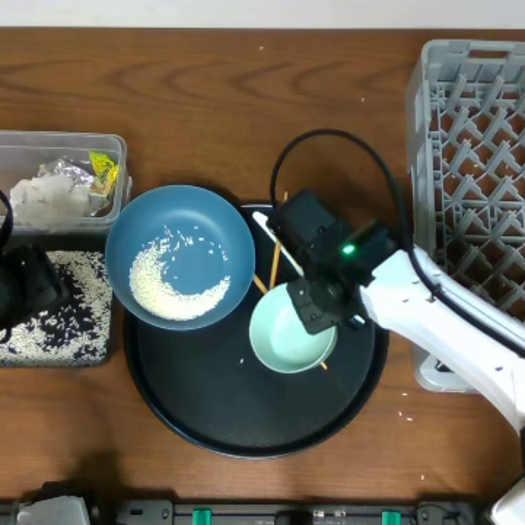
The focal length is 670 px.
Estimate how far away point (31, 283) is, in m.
0.666
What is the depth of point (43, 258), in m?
0.694
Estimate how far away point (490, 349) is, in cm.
48.0
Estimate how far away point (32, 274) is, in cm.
66.6
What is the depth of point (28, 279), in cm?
66.6
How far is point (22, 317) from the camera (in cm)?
66.4
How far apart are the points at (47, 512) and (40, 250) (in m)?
0.265
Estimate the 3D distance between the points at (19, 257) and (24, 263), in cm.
0.7
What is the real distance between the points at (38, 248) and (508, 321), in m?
0.463
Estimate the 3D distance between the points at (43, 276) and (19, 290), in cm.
3.0
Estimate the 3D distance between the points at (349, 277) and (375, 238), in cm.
4.7
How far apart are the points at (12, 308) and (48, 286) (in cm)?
4.9
